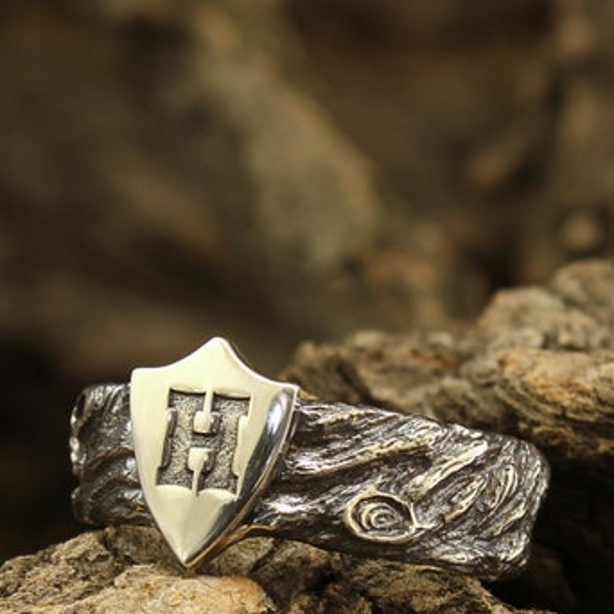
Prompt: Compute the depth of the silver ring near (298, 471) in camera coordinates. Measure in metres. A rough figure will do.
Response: 0.11 m

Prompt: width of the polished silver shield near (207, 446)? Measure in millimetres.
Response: 7 mm

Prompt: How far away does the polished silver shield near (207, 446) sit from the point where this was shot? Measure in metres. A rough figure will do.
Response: 0.12 m

